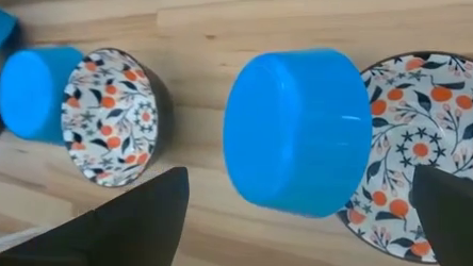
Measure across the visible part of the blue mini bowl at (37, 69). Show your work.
Real span ≈ 9.8 cm
Opposite edges: (25, 139), (44, 48)
Span in the image = √((44 − 25)² + (139 − 48)²) = 93 px
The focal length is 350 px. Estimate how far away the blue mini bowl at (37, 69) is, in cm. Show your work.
Depth = focal length × real span / span in the image = 350 × 9.8 / 93 = 36.9 cm
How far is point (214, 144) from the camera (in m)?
0.319
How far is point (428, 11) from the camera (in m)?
0.241
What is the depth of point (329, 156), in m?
0.191
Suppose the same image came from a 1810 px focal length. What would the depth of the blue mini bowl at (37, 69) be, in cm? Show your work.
Depth = focal length × real span / span in the image = 1810 × 9.8 / 93 = 190.7 cm
